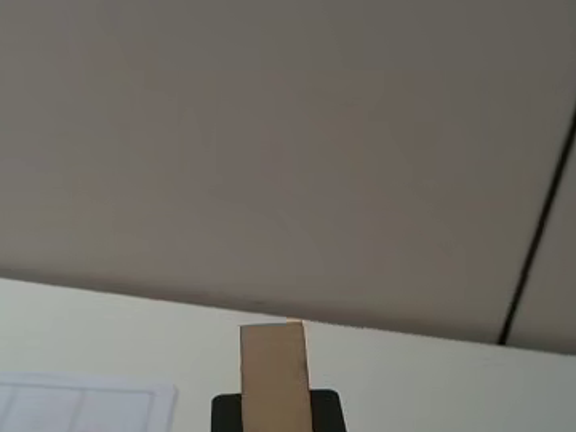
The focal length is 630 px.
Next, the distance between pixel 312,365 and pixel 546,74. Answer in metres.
0.197 metres

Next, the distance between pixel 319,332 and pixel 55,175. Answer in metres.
0.187 metres

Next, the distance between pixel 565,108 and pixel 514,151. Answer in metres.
0.031 metres

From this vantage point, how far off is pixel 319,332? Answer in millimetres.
381 millimetres

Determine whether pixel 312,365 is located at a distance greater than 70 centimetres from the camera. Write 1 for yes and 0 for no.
0

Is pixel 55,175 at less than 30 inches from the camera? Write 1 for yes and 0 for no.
1

